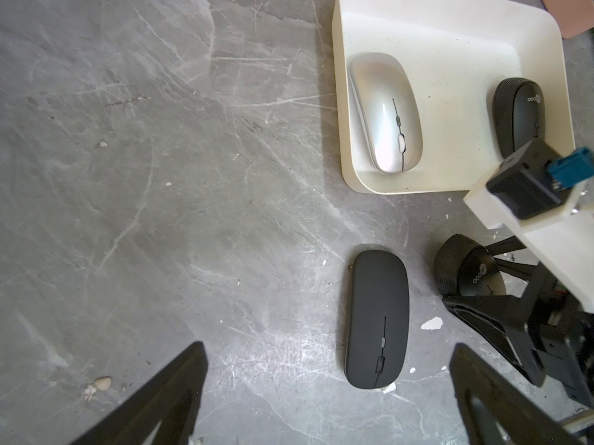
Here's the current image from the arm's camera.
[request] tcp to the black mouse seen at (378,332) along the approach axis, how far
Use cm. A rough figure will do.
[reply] 8 cm.
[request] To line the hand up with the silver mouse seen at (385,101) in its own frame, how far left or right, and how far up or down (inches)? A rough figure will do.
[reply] Right: 2 in, up: 3 in.
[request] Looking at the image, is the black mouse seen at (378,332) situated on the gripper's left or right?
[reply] Right.
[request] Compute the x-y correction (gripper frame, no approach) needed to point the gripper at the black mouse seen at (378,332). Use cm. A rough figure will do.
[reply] Right: 5 cm, down: 9 cm.
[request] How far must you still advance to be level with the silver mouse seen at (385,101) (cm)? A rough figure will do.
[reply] 18 cm.
